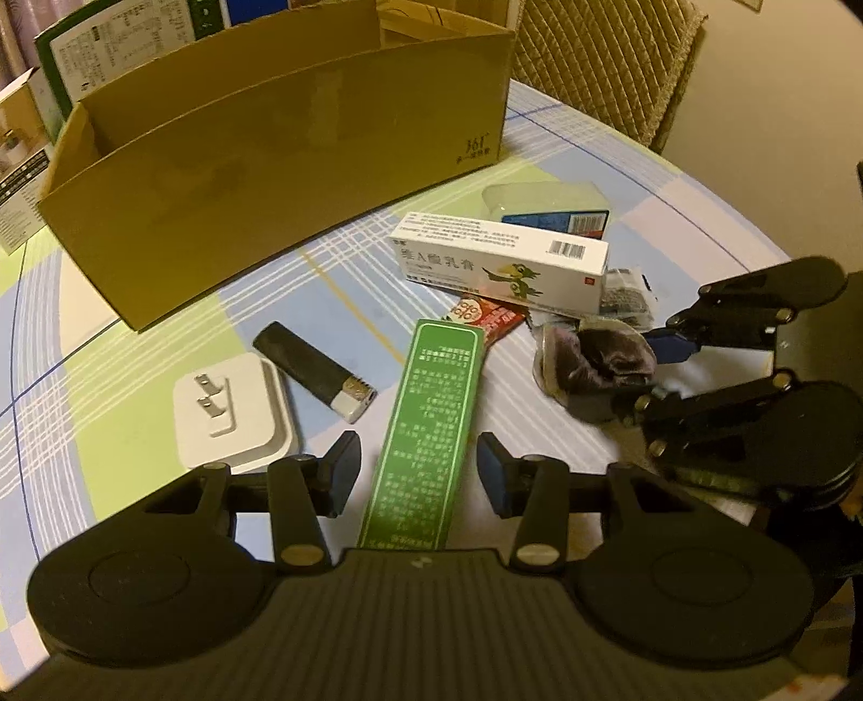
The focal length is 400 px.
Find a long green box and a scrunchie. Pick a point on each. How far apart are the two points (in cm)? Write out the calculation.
Long green box: at (426, 410), depth ≈ 15.1 cm
Scrunchie: at (594, 367), depth ≈ 18.7 cm
Offset across the image ≈ 8.5 cm
Depth offset = 18.7 - 15.1 = 3.6 cm
Distance = √(offset across the image² + depth offset²) = √(8.5² + 3.6²) = 9.2 cm
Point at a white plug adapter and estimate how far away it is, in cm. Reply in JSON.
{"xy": [232, 416], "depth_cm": 18.0}
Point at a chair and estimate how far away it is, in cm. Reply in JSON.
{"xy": [604, 65], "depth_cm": 65.5}
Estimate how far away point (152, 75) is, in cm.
25.5
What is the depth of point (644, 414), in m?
0.149
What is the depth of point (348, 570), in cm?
5.7
